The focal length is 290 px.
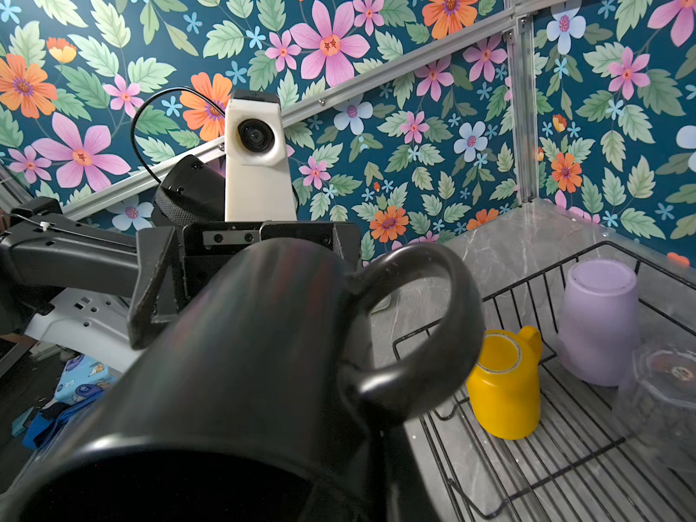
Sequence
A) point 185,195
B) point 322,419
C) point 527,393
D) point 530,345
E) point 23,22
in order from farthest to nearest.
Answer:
1. point 23,22
2. point 530,345
3. point 527,393
4. point 185,195
5. point 322,419

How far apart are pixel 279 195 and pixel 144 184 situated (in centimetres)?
53.3

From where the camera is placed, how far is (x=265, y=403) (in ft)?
0.194

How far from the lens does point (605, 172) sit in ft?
1.735

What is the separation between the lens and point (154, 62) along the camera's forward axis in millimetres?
537

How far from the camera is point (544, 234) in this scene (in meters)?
0.604

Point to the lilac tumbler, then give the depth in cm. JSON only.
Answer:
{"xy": [599, 321], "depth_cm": 30.3}

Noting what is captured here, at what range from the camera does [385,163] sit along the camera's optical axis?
2.244 feet

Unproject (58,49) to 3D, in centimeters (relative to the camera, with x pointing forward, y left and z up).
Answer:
(51.3, 48.1, 33.1)

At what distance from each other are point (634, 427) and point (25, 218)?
648 mm

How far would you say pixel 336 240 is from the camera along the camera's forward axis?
202mm

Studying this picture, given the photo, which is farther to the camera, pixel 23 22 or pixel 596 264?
pixel 23 22

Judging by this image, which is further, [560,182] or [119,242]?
[560,182]

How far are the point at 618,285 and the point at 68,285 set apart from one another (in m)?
0.566

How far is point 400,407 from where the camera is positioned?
67 mm

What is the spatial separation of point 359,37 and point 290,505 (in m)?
0.672

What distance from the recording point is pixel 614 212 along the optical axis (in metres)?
0.542

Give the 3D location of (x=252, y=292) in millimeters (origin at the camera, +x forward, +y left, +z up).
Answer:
(86, 27, -8)
